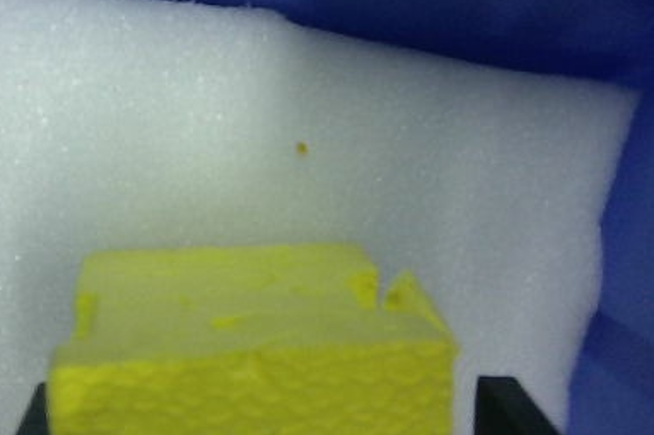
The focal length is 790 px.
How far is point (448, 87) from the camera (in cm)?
17.9
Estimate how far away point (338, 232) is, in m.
0.180
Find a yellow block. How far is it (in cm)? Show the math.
Location: (238, 391)
Endpoints: (48, 390), (451, 390)
Size in the image = 451 - 48 = 403 px
Physical size ~ 6.0 cm
Distance from the camera = focal length * physical size / size in the image = 790 * 6.0 / 403 = 11.8 cm
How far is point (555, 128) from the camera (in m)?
0.180
